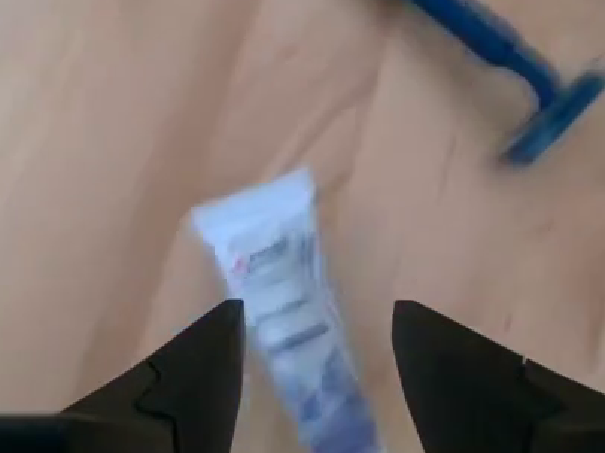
Suppose the gripper grabbed at its current spot and missed the blue razor near <486, 51>; from the camera's view, was the miss to the right or left of the blue razor near <486, 51>?
left
If the arm carries something sideways from the blue razor near <486, 51> to the small white toothpaste tube near <297, 347>, which direction does it move across the picture, left or right?
left
